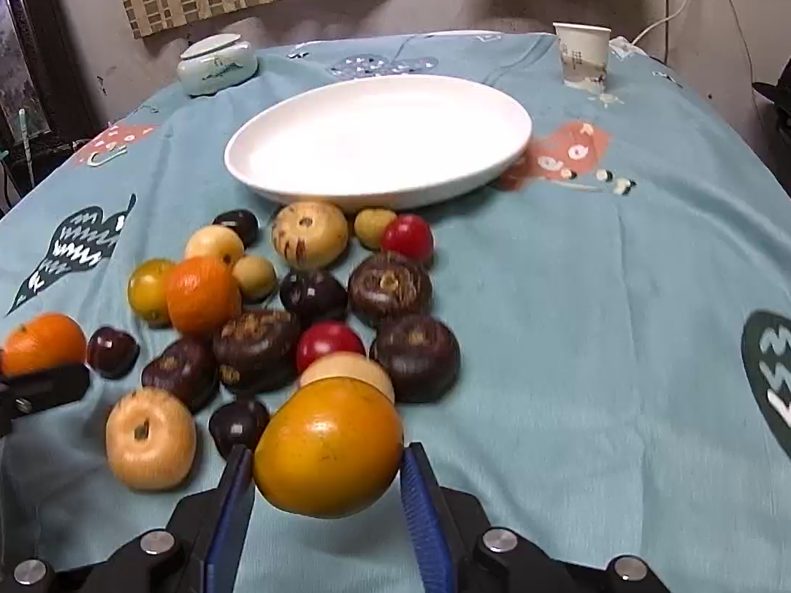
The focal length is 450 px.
Input: Advising a photographer using on-camera flash on two matching objects: which risks being underexposed, the paper cup or the lidded ceramic jar?
Output: The lidded ceramic jar
Input: For the paper cup to come late in a sideways sweep across the picture, which side should the sweep start on, left or right?
Output: Left
Input: If they were exactly equal in size, which would fill less of the frame: the lidded ceramic jar or the paper cup?
Output: The lidded ceramic jar
Input: To wedge a folded napkin into the gap between the yellow-orange fruit at (329, 446) and the paper cup, which side of the yellow-orange fruit at (329, 446) should it go against, from the camera's view: left or right?
Output: Right
Input: Starting from the middle of the photo, should the arm slide right or left to avoid the lidded ceramic jar?
Output: Right
Input: Would the centre of the photo get closer to the lidded ceramic jar if the lidded ceramic jar were nudged slightly rightward?
Output: Yes
